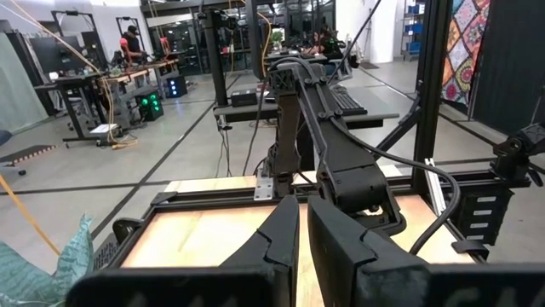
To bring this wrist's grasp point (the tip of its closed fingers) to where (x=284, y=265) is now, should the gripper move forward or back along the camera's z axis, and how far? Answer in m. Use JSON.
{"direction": "back", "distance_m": 0.052}

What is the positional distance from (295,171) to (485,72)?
3410mm

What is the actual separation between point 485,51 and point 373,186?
12.212 ft

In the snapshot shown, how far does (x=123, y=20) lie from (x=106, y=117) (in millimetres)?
2044

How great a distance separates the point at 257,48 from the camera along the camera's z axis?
103.2 centimetres

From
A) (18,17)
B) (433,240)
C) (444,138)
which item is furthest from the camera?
(18,17)

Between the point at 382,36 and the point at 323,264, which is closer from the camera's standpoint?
the point at 323,264

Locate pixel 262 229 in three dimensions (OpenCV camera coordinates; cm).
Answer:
(-0.3, 2.0, 7.5)

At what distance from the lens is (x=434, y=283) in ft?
0.113

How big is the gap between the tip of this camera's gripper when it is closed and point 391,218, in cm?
23.8

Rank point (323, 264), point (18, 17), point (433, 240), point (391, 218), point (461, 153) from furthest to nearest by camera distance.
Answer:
point (18, 17) > point (461, 153) > point (433, 240) > point (391, 218) > point (323, 264)

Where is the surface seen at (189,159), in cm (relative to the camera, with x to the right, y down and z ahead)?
(-97.4, 4.1, 315.3)

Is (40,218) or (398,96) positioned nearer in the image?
(40,218)

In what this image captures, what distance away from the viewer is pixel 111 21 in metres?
4.935

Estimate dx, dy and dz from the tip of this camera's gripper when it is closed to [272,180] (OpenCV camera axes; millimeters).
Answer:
(-15, 48, 664)

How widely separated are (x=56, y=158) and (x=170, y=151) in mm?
1591

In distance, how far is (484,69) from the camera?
3.061m

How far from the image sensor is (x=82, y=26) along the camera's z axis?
4.555 meters

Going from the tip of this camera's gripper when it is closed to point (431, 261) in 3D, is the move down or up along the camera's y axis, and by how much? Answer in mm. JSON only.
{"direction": "down", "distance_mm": 183}

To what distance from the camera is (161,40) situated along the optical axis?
202.64 inches

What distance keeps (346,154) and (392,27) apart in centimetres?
656.5

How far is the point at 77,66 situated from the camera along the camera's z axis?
376.1cm

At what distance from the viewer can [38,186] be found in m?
2.908

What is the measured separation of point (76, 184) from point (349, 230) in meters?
3.505

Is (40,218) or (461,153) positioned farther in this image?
(461,153)

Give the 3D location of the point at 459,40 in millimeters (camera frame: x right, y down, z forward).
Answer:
(2303, -1442, 3401)

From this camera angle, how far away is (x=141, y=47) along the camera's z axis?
5022mm
